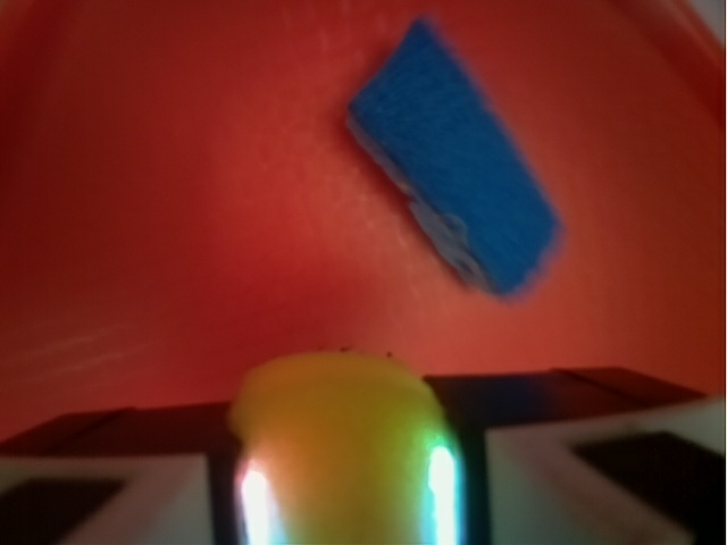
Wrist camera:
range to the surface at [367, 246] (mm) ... 120
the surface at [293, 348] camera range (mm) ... 124
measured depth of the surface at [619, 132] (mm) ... 119
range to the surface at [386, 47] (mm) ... 108
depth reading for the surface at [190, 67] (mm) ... 104
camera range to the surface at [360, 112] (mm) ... 107
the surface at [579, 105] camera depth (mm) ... 116
